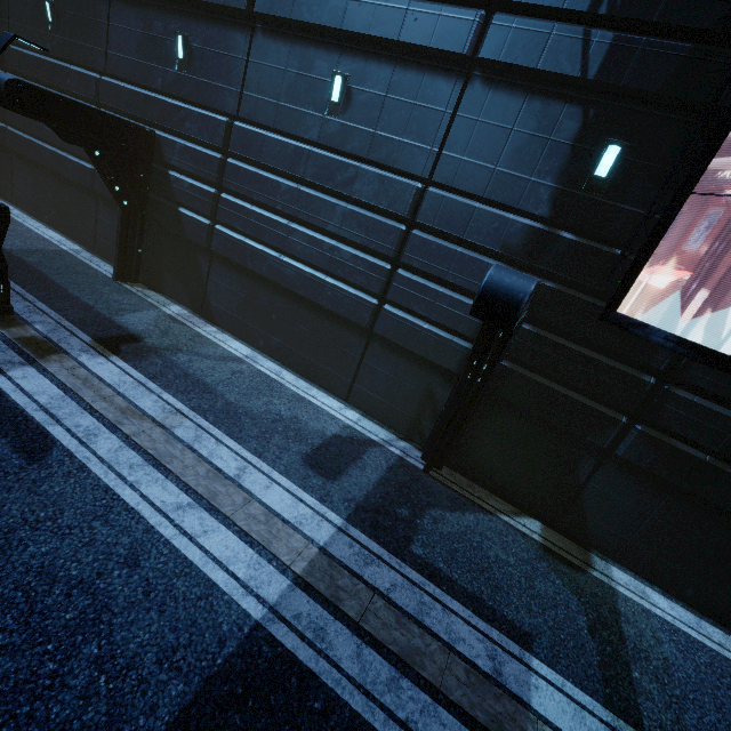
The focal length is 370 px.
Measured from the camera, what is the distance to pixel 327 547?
6.00 metres

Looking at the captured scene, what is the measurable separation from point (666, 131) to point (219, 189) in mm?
10699

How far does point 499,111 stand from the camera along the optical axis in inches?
292

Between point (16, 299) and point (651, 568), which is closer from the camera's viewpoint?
point (651, 568)

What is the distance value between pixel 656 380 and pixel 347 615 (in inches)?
274

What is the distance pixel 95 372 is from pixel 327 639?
7102 mm

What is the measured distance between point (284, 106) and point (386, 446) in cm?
912

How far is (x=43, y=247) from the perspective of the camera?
13.1 metres

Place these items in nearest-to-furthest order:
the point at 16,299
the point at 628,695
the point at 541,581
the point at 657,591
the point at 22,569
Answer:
the point at 22,569, the point at 628,695, the point at 541,581, the point at 657,591, the point at 16,299

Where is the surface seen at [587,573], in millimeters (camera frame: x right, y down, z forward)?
(4589, 4306, 7551)

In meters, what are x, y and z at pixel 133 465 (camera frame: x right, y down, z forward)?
(-3.88, 1.67, 6.10)

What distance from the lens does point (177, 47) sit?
10477mm

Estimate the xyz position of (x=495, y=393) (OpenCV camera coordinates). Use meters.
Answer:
(2.98, 0.64, 8.39)

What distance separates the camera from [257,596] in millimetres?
4906

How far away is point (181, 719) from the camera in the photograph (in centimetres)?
362

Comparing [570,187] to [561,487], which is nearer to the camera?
[570,187]

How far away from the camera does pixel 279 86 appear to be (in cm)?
941

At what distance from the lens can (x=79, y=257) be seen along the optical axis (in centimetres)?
1336

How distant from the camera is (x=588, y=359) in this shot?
7.41 meters

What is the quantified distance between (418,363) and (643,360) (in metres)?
4.58

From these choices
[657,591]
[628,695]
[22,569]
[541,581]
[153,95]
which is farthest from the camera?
[153,95]

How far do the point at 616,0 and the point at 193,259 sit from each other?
11.8m
